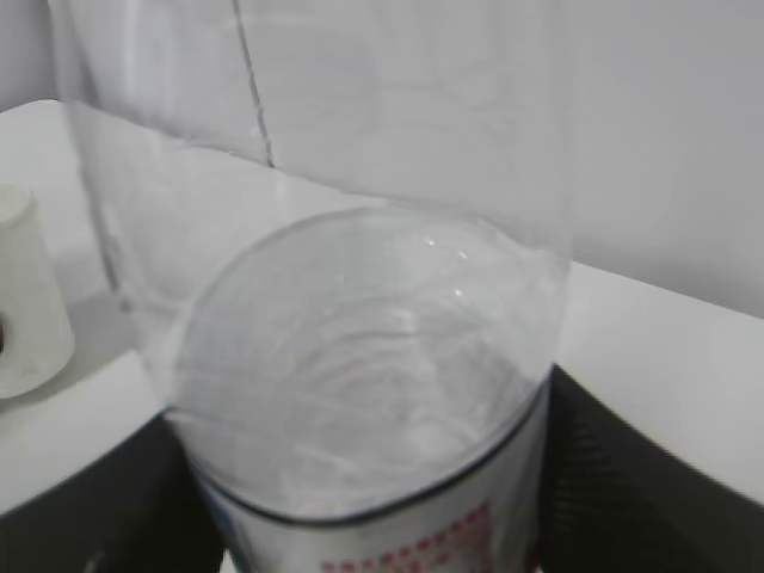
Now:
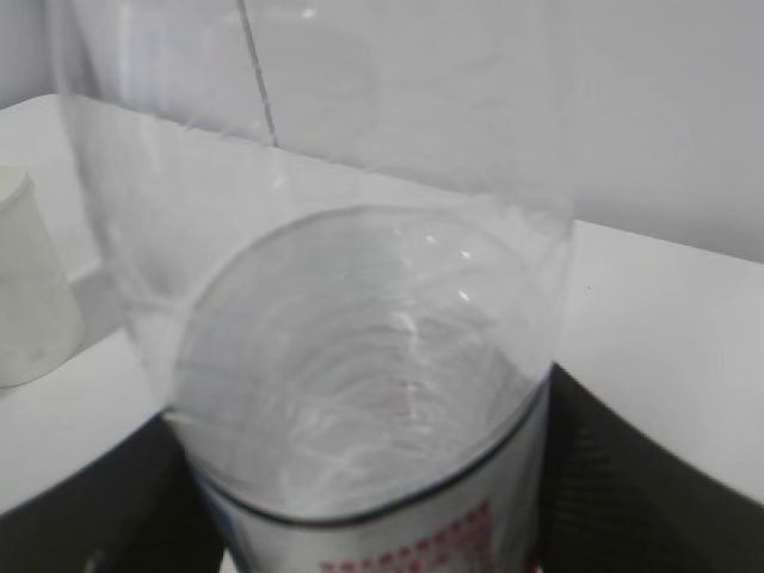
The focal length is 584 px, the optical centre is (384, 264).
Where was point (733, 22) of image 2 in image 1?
[707, 94]
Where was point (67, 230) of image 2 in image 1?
[64, 248]
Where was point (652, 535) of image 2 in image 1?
on the gripper
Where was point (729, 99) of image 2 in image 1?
[702, 164]
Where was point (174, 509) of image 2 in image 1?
on the gripper
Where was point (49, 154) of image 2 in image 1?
[46, 165]
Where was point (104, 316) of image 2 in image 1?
[100, 341]
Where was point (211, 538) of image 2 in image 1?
on the gripper
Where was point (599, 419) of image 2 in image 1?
on the gripper
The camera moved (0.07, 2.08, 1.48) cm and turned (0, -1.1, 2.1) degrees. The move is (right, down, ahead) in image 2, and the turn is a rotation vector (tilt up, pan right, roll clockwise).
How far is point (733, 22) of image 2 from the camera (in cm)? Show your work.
In image 1: (707, 94)
Lens distortion: small
With the camera's turn undone = (707, 94) rotated by (0, 1.1, -2.1) degrees = (715, 80)
Shift in y = 80 - 22 = 58 px
Pixels from centre = 80 - 264 = -184 px
Depth = (focal length × move down - pixels from centre × move ahead) / shift = (584 × 2.08 - (-184) × 1.48) / 58 = (1214.72 - (-272.32)) / 58 = 1487.04 / 58 = 25.6 cm
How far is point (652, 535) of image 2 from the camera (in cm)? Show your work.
In image 1: it moves with the camera, so can't triangulate
Depth ≈ 6.4 cm
